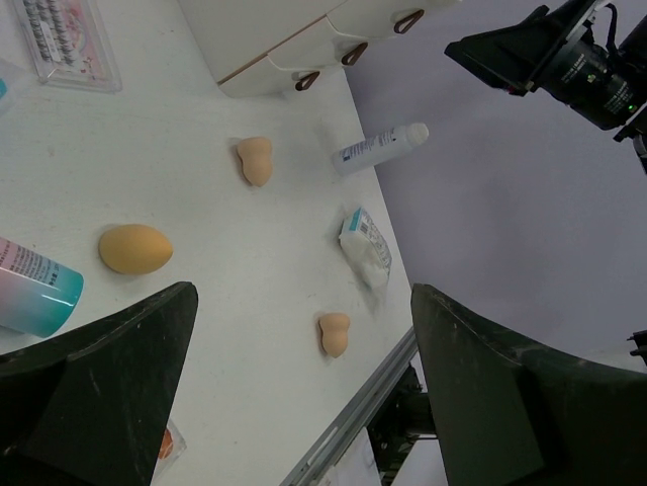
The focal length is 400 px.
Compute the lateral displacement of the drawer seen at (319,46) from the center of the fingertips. Something like 0.7 cm right.
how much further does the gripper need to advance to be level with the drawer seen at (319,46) That'd be 35.7 cm.
